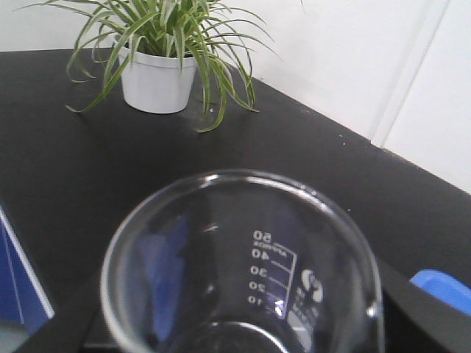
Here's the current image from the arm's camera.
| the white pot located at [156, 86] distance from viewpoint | 76.4 centimetres |
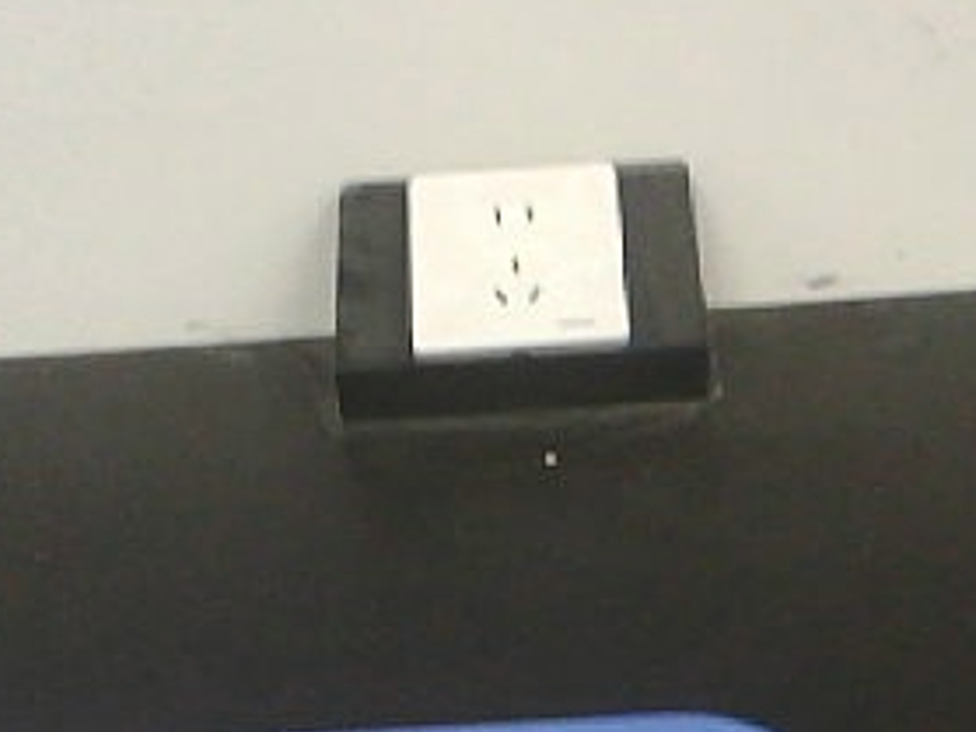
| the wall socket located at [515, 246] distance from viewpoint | 70.8 centimetres |
